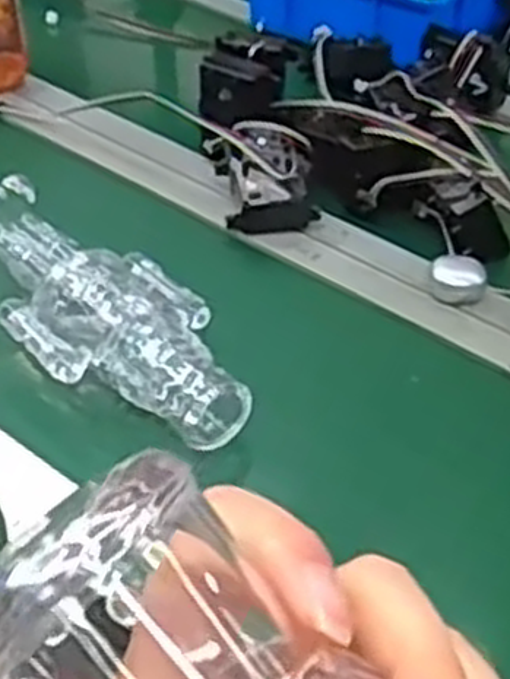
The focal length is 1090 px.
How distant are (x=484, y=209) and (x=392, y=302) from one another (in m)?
0.118

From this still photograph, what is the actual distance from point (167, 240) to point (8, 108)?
259 mm

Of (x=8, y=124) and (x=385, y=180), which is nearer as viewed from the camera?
(x=385, y=180)

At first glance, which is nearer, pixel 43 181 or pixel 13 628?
pixel 13 628

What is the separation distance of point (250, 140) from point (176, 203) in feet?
0.297

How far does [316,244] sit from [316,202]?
0.081 m

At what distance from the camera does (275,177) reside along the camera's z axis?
3.161ft

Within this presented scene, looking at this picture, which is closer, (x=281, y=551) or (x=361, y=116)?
(x=281, y=551)

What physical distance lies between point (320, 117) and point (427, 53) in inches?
8.34

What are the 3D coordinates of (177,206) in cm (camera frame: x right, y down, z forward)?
(-7.0, -12.1, 100.9)

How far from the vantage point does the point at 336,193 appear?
100.9cm

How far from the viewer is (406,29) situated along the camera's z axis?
120.4cm

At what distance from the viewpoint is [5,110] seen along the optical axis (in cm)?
114.4

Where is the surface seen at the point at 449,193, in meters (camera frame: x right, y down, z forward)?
(0.166, -0.124, 0.924)

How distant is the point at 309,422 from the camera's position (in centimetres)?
105.2

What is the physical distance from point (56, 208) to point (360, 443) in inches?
15.04

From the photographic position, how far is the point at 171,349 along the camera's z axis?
2.472 feet

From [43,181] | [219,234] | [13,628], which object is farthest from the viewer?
[43,181]

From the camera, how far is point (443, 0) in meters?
1.228

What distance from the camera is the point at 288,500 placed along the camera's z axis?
109.0 centimetres

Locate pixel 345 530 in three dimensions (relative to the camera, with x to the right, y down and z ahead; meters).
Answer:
(0.092, 0.194, 1.087)

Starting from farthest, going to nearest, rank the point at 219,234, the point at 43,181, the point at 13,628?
the point at 43,181, the point at 219,234, the point at 13,628

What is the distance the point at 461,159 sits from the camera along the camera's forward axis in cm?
97.1
